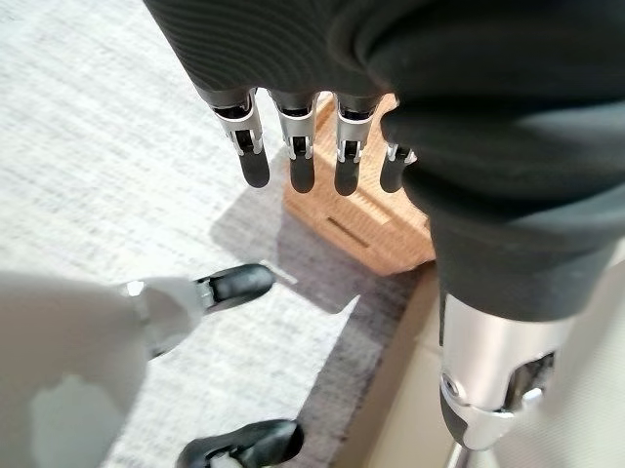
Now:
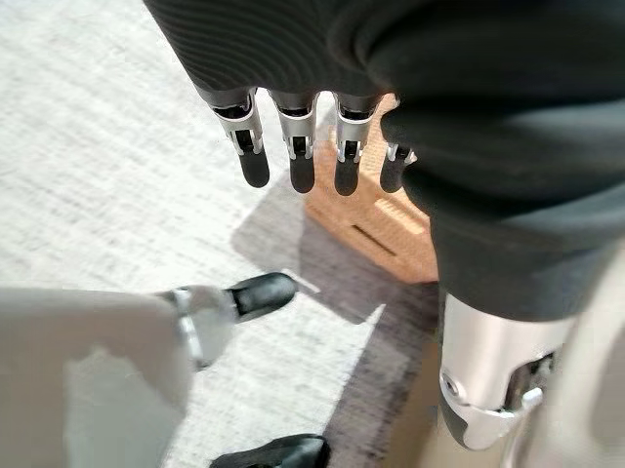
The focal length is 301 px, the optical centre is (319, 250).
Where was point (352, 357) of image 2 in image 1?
[327, 345]
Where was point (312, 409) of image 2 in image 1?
[288, 395]
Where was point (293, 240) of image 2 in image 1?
[272, 233]
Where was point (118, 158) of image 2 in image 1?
[101, 151]
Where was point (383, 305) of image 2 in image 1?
[358, 296]
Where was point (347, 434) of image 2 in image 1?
[320, 419]
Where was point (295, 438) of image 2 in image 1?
[269, 422]
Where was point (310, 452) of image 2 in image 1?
[283, 436]
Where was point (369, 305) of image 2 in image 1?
[345, 296]
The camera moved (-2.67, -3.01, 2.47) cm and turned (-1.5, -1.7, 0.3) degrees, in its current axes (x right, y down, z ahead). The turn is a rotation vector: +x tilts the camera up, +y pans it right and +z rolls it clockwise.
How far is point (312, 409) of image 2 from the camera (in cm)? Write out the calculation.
In image 1: (288, 395)
Lens distortion: small
Corrected for the turn = (288, 395) rotated by (1.5, 1.7, -0.3) degrees = (298, 385)
Parallax in y = 385 − 409 = -24 px
Pixels from centre = 385 − 250 = 135 px
Depth = (focal length × move down − pixels from centre × move ahead) ÷ parallax = (301 × (-3.01) − 135 × 2.47) ÷ (-24) = (-906.01 − 333.45) ÷ (-24) = -1239.46 ÷ (-24) = 51.6 cm
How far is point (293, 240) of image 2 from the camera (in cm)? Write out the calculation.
In image 1: (272, 233)
Lens distortion: small
Corrected for the turn = (272, 233) rotated by (1.5, 1.7, -0.3) degrees = (281, 225)
Parallax in y = 225 − 240 = -15 px
Pixels from centre = 225 − 250 = -25 px
Depth = (focal length × move down − pixels from centre × move ahead) ÷ parallax = (301 × (-3.01) − (-25) × 2.47) ÷ (-15) = (-906.01 − (-61.75)) ÷ (-15) = -844.26 ÷ (-15) = 56.3 cm
